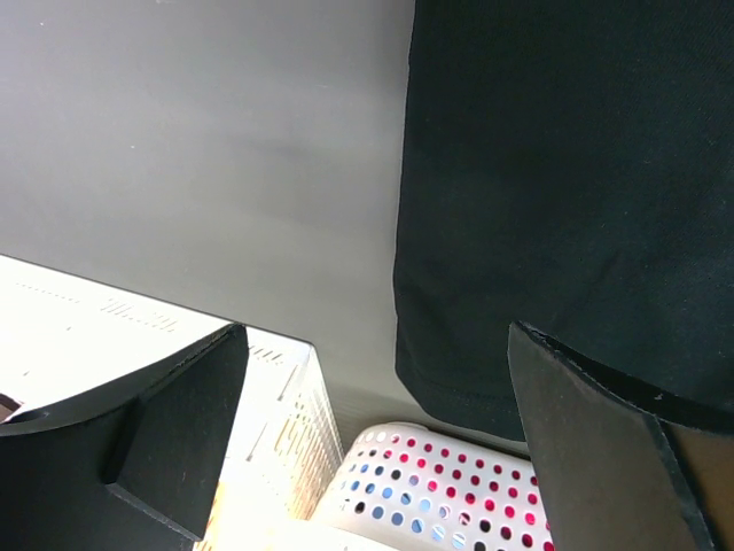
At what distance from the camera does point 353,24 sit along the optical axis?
13.1 centimetres

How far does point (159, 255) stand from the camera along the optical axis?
0.27 m

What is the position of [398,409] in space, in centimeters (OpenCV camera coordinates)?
(1.8, 9.1, 30.6)

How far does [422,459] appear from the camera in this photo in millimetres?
280

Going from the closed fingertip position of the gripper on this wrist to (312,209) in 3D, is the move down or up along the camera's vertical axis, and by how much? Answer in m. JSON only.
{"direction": "up", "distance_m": 0.048}

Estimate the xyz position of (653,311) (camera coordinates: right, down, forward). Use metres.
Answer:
(0.099, 0.013, 0.157)

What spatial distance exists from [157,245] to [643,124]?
0.24m

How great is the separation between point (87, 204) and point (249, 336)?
120 millimetres

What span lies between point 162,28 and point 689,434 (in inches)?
7.21

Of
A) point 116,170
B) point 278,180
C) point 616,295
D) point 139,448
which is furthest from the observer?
point 116,170

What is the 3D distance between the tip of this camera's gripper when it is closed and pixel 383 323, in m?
0.09

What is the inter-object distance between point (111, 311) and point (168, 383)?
0.25 metres

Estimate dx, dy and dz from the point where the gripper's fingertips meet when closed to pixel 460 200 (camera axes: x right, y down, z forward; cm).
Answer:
(3.0, -4.6, 1.0)

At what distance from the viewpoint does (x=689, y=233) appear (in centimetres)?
13.3

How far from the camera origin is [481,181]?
0.15 m

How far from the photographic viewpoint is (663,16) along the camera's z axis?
0.10m

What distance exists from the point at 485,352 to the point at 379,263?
6.2cm

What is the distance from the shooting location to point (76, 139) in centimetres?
21.3

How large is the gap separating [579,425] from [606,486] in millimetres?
14

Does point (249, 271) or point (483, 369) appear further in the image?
point (249, 271)

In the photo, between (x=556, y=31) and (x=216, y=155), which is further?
(x=216, y=155)

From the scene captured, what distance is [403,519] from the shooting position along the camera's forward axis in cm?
25.0

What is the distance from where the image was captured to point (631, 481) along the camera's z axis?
0.248 feet

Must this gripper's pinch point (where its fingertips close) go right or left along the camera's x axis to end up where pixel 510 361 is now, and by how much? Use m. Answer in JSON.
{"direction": "right", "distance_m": 0.044}

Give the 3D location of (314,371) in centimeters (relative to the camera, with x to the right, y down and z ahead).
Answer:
(-3.8, 6.2, 29.2)

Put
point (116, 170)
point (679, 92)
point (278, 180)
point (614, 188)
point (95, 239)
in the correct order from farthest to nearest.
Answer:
point (95, 239)
point (116, 170)
point (278, 180)
point (614, 188)
point (679, 92)

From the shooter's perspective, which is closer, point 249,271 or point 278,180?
point 278,180
